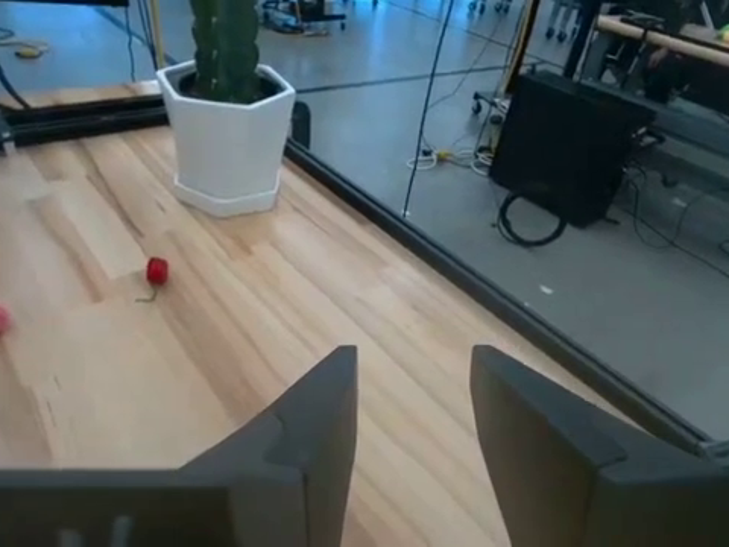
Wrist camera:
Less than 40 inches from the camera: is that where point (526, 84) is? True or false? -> false
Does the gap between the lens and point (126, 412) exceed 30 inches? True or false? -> false
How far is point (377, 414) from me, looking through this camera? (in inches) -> ~15.5 inches
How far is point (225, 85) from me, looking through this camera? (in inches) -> ~20.3 inches
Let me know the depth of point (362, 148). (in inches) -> ~106.7 inches
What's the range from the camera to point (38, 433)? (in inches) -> ~13.6 inches
